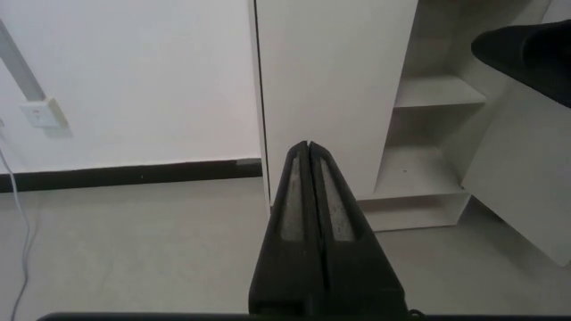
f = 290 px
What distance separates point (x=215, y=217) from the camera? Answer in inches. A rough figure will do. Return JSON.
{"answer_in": 26}

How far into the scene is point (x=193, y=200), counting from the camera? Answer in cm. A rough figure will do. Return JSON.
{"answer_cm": 71}

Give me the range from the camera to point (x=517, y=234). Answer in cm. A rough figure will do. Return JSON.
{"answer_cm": 64}

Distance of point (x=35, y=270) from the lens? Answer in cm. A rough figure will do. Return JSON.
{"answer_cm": 59}

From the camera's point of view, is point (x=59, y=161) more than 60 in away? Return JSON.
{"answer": false}

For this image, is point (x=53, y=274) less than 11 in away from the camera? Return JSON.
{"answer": false}

